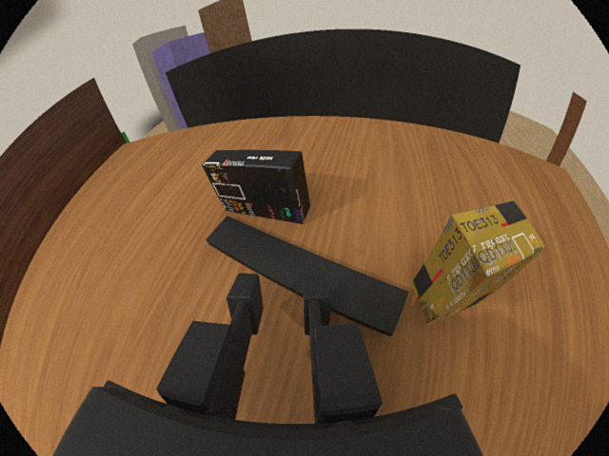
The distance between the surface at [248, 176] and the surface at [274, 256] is 55 mm.
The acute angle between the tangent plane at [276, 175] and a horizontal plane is 90°.
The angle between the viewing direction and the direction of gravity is 39°.
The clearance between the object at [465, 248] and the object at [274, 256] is 6 mm.
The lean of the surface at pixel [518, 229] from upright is 90°.
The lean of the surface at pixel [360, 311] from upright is 90°.
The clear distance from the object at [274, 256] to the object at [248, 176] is 9 mm.
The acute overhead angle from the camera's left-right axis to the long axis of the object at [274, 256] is 30°.
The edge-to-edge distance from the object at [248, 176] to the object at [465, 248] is 86 mm.
